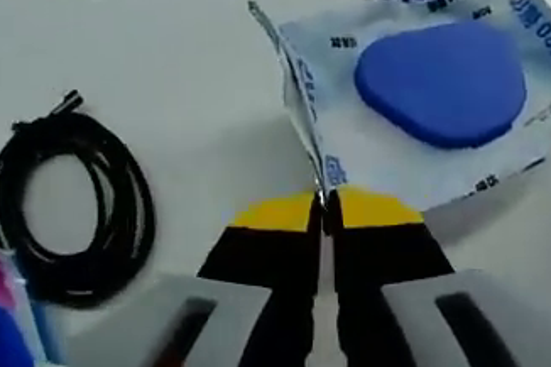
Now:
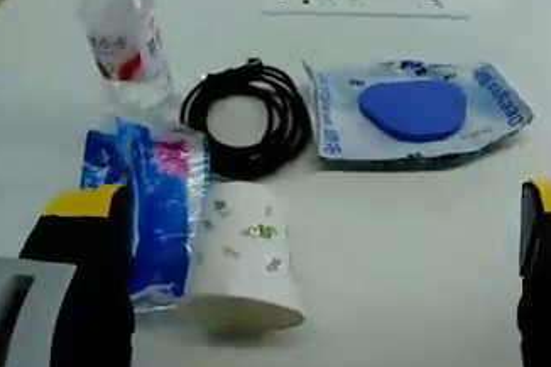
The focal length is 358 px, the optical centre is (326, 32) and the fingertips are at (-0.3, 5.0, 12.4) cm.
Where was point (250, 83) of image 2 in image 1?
[72, 134]
